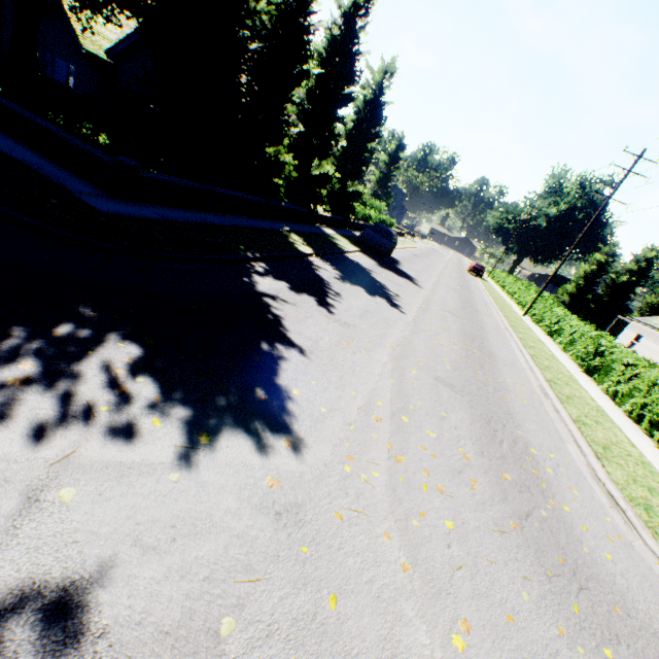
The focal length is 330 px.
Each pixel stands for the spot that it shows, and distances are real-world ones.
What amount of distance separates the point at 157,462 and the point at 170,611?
1077mm

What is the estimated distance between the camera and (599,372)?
44.2 feet

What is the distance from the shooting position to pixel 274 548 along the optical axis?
2.56 m

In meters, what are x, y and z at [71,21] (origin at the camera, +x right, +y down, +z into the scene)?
(-13.64, -16.31, 17.42)

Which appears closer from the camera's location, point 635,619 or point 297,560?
point 297,560

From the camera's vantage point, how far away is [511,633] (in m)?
2.76

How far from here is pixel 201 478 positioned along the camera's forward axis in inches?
110

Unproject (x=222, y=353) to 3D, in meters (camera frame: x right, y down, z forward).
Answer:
(-1.45, 0.33, 4.50)

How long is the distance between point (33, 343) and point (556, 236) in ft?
266

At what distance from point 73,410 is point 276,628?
235 centimetres

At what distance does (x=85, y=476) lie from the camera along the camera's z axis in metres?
2.43

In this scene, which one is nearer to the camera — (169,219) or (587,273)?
(169,219)

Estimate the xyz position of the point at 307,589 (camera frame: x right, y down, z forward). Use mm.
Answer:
(-161, 1894, 2400)

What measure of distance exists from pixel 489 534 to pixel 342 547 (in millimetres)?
1916

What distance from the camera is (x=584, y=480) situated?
5.82 metres

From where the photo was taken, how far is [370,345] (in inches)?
278

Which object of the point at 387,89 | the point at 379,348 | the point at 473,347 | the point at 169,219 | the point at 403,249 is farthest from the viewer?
the point at 403,249

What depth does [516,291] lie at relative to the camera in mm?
34406

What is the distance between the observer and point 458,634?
2559 mm

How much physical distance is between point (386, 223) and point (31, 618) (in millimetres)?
43533

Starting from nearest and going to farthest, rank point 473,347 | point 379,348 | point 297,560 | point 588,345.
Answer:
point 297,560
point 379,348
point 473,347
point 588,345

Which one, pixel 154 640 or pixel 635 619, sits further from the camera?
pixel 635 619

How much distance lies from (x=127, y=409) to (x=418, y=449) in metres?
3.52
